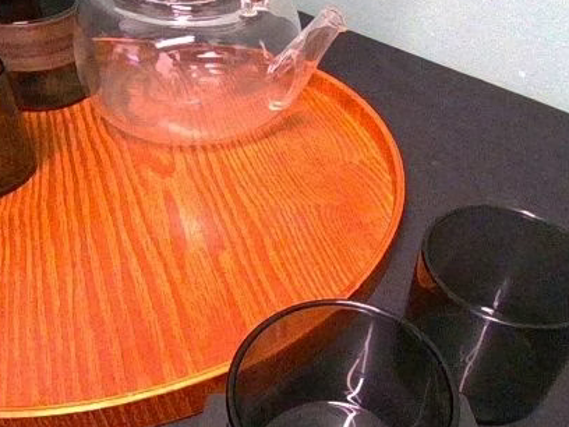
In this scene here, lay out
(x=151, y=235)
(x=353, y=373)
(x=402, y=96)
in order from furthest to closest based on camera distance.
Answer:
(x=402, y=96)
(x=151, y=235)
(x=353, y=373)

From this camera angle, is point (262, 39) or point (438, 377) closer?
point (438, 377)

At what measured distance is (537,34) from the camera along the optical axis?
0.413 meters

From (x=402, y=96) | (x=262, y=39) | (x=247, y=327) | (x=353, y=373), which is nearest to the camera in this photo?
(x=353, y=373)

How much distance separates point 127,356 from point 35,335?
0.137ft

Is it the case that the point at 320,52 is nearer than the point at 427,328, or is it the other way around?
the point at 427,328

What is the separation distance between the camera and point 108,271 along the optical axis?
0.265 meters

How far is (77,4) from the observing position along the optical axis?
37.5cm

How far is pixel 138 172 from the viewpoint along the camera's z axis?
331 mm

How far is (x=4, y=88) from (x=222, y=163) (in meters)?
0.120

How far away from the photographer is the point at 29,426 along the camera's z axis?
0.189 m

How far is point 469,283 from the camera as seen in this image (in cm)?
24.3

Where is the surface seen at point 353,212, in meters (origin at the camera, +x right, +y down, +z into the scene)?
(0.038, 0.000, 0.302)

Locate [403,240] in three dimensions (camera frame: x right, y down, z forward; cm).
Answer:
(6.3, 1.5, 28.9)

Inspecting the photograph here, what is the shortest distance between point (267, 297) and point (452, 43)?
32.0 cm

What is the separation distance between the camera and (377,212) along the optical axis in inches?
11.88

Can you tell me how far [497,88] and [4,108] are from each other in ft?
1.139

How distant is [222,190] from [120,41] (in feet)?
0.337

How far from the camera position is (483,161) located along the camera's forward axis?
1.154 feet

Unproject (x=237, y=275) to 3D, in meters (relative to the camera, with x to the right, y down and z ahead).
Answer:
(-0.022, 0.030, 0.264)

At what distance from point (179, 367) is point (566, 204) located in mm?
240

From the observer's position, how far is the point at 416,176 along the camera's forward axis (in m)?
0.336

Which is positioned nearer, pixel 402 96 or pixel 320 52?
pixel 320 52
